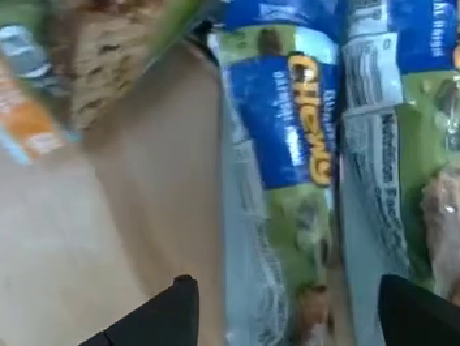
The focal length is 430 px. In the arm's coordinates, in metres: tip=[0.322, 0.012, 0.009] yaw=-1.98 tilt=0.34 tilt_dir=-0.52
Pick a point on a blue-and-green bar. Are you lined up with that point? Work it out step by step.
Blue-and-green bar: pixel (283, 228)
Where the gripper would land: (300, 298)
Gap right in the picture ≈ -0.005 m
Gap up in the picture ≈ 0.017 m
Picture right, in the arm's axes = (cos(yaw), sin(yaw)) = (cos(-1.98), sin(-1.98)) = (-0.398, -0.917)
Picture up, in the arm's axes = (-sin(yaw), cos(yaw)) = (0.917, -0.398)
Move = gap right × picture right + gap up × picture up = -0.005 × (-0.398, -0.917) + 0.017 × (0.917, -0.398) = (0.018, -0.002) m
Goal = tip + move = (0.322, 0.012) + (0.018, -0.002) = (0.340, 0.010) m
Distance to move = √(0.018² + (-0.002)²) = 0.018 m
Lined up (within 0.02 m)? 0.018 < 0.02, so yes
